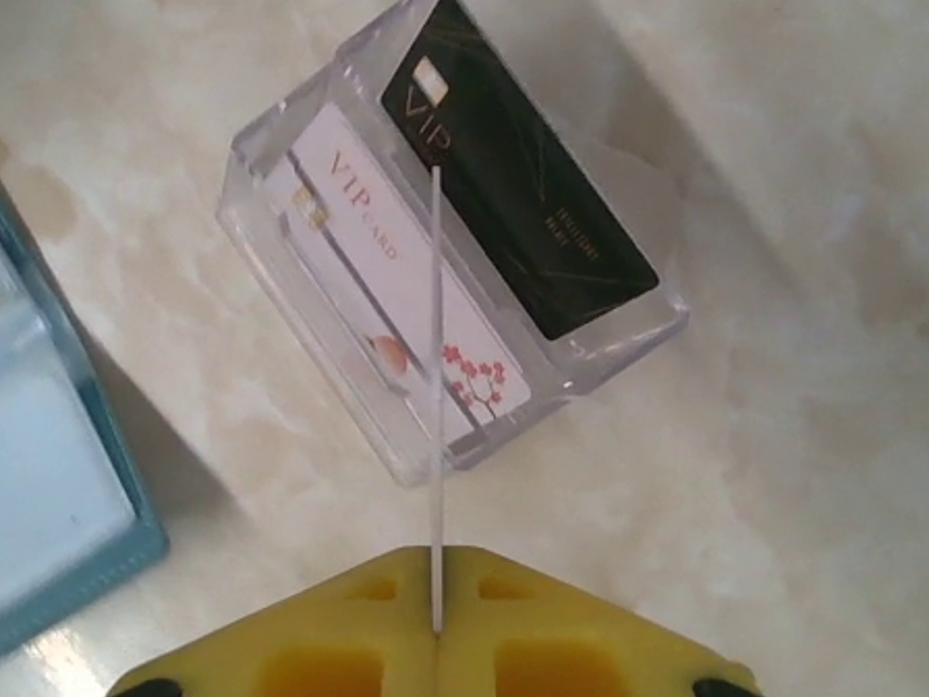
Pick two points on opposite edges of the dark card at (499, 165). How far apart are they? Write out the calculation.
Real size ≈ 8.4 cm
Endpoints: (412, 45), (605, 312)
Size in the image = √((605 − 412)² + (312 − 45)²) = 329 px
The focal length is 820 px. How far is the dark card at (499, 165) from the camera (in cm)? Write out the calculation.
Distance from the camera = focal length × real size / size in the image = 820 × 8.4 / 329 = 20.9 cm
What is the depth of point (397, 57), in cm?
21.5
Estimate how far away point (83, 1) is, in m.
0.257
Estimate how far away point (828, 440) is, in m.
0.251
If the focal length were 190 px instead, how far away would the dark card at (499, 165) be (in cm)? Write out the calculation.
Distance from the camera = focal length × real size / size in the image = 190 × 8.4 / 329 = 4.9 cm
